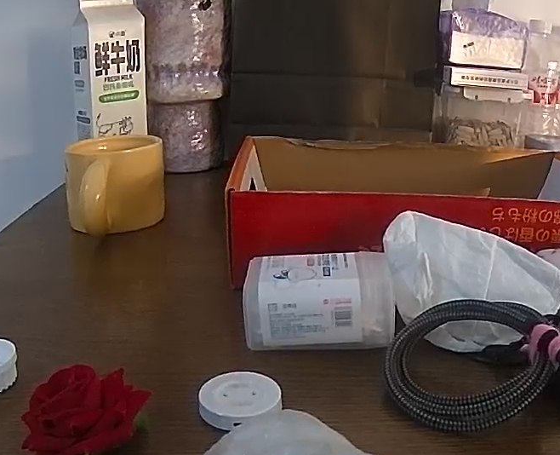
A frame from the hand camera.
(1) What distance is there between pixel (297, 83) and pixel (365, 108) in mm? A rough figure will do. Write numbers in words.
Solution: ninety millimetres
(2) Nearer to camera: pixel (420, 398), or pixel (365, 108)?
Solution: pixel (420, 398)
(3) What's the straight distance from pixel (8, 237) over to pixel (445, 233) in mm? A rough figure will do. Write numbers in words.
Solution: four hundred thirteen millimetres
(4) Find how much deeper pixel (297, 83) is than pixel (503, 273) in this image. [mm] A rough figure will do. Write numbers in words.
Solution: four hundred twenty millimetres
